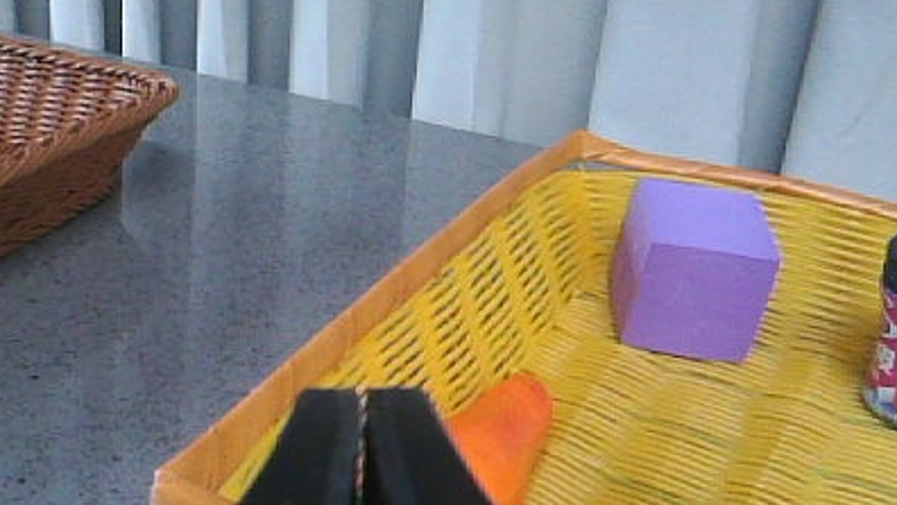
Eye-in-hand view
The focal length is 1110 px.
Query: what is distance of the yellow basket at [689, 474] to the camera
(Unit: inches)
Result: 17.3 in
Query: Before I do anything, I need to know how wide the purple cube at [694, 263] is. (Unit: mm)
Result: 74 mm
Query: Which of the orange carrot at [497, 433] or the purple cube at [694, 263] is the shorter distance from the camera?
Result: the orange carrot
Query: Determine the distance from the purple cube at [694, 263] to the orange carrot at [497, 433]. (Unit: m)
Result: 0.151 m
